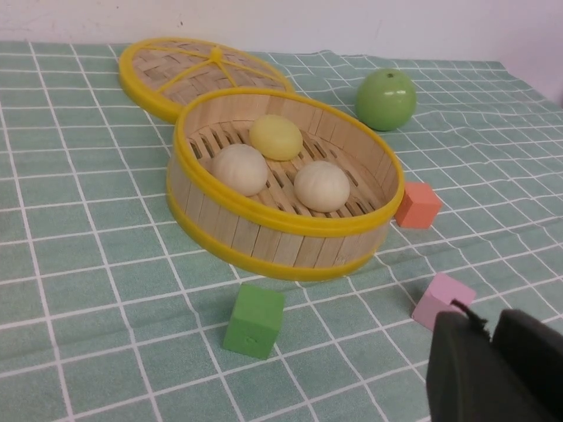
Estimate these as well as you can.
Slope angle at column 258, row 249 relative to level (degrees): 90 deg
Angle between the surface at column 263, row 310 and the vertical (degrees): 88 deg
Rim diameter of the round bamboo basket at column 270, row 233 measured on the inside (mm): 207 mm
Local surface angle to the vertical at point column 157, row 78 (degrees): 78 deg
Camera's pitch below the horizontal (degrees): 37 deg
